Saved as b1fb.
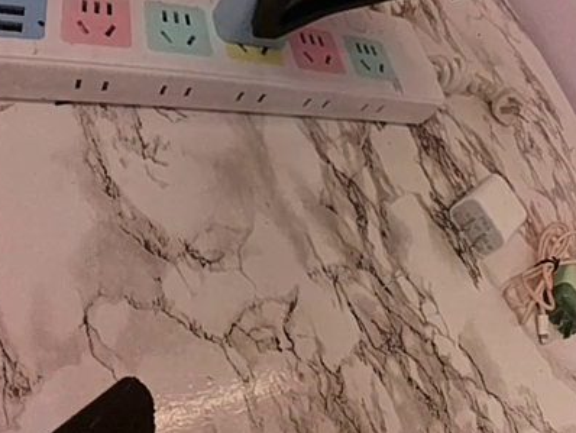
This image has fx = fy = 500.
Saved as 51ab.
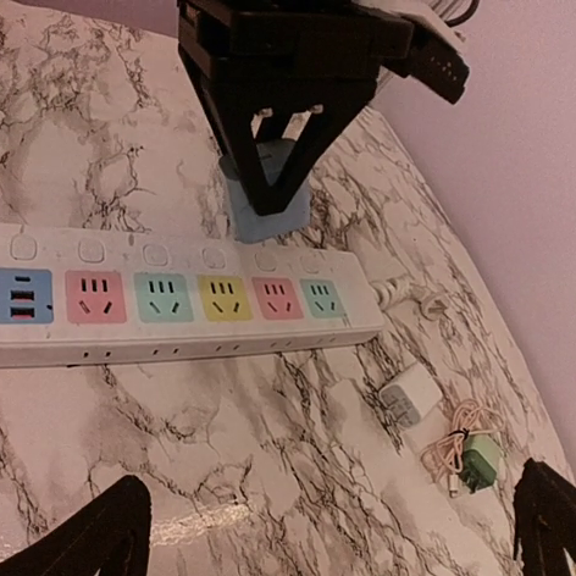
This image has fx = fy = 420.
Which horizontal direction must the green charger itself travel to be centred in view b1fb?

left

